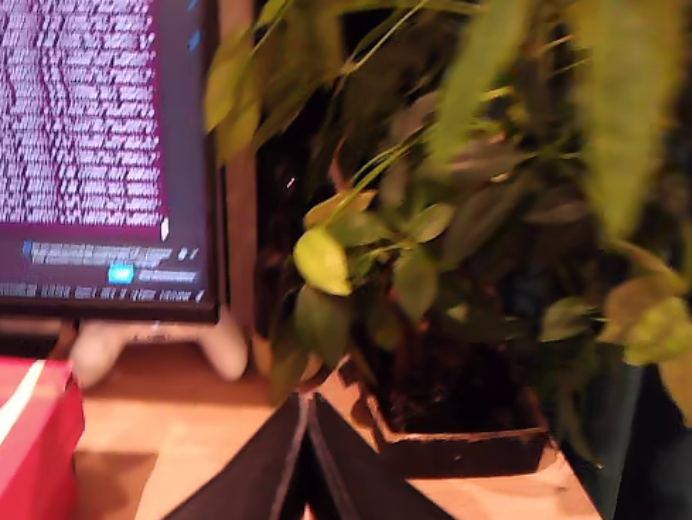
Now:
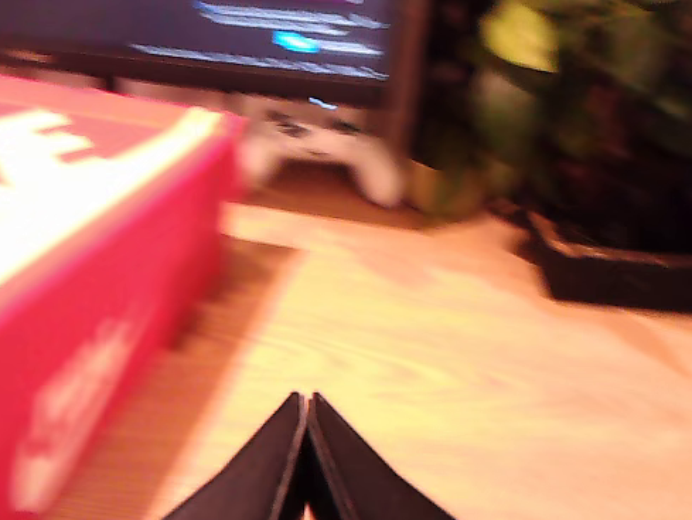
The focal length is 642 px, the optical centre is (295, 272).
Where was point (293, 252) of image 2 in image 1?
[147, 461]
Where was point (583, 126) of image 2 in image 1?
[389, 324]
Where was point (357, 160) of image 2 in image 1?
[202, 339]
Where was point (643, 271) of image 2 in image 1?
[457, 446]
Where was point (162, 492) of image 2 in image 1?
out of view
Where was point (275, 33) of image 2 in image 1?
[100, 268]
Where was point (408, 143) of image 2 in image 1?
[249, 323]
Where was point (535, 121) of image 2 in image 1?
[348, 326]
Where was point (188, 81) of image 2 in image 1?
[19, 312]
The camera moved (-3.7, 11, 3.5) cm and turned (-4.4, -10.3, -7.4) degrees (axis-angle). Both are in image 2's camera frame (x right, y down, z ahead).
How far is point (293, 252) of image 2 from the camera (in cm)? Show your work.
In image 1: (147, 461)
Lens distortion: small
Without the rotation = (147, 461) rotated by (4.4, 10.3, 7.4) degrees = (247, 392)
Shift in y = 392 − 252 = 140 px
Pixels from centre = 392 − 272 = 120 px
Depth = (focal length × move down − pixels from centre × move ahead) ÷ shift = (642 × 11 − 120 × 3.5) ÷ 140 = (7062 − 420) ÷ 140 = 6642 ÷ 140 = 47.4 cm
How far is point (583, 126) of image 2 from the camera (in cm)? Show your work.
In image 1: (389, 324)
Lens distortion: small
Without the rotation = (389, 324) rotated by (4.4, 10.3, 7.4) degrees = (506, 296)
Shift in y = 296 − 126 = 170 px
Pixels from centre = 296 − 272 = 24 px
Depth = (focal length × move down − pixels from centre × move ahead) ÷ shift = (642 × 11 − 24 × 3.5) ÷ 170 = (7062 − 84) ÷ 170 = 6978 ÷ 170 = 41.0 cm
